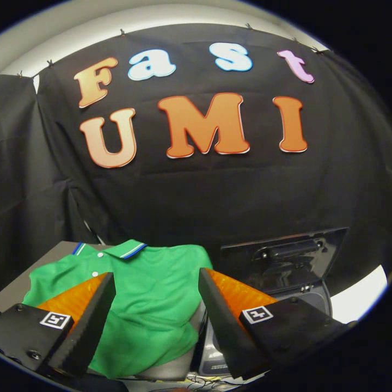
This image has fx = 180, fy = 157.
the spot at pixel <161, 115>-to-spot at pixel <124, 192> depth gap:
14.2 cm
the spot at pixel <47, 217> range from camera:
64.6 cm
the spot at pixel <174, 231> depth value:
91.2 cm
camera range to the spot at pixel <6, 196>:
41.5 cm
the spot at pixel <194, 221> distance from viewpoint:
88.2 cm
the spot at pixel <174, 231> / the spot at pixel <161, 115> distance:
66.6 cm
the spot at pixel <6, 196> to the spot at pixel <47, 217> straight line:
27.3 cm
